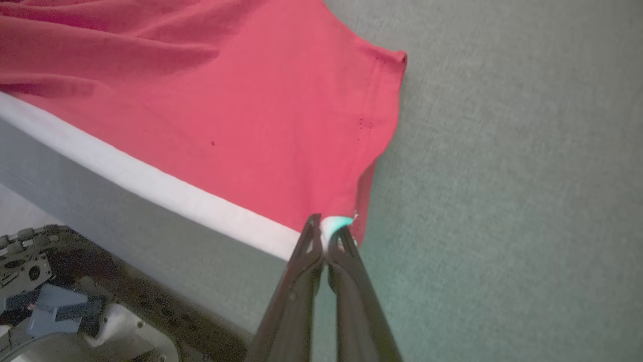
**Question:** What depth does the camera see pixel (x=521, y=322) at (centimetres)?
**Answer:** 14.4 cm

**Question:** Is pixel (x=290, y=151) nearer than 6 cm to the camera or not? Write 1 for yes and 0 for no.
**Answer:** 0

**Question:** distance from camera to pixel (x=584, y=153) (centimetres)?
**Answer:** 15.7 cm

**Question:** Give me the depth of pixel (x=216, y=180). (Unit: centimetres)
**Answer:** 15.3 cm

**Question:** Find the distance between pixel (x=216, y=180) and pixel (x=385, y=297). (Unit: centimetres)
**Answer:** 12.9 cm

**Question:** Let me know the depth of pixel (x=385, y=297). (Unit: centimetres)
**Answer:** 15.7 cm

**Question:** What depth does the camera see pixel (x=545, y=176) at (centimetres)?
**Answer:** 15.6 cm

**Question:** Estimate the distance from the camera to pixel (x=87, y=145). (Unit: centimetres)
**Answer:** 14.7 cm

